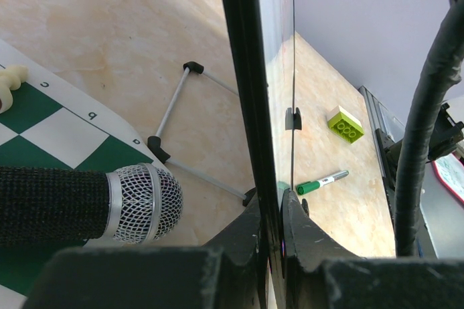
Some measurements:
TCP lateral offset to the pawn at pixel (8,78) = 17.1 cm left
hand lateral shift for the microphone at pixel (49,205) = 11.2 cm left
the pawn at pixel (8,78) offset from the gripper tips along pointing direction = 7.7 cm
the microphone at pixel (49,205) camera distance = 14.2 cm
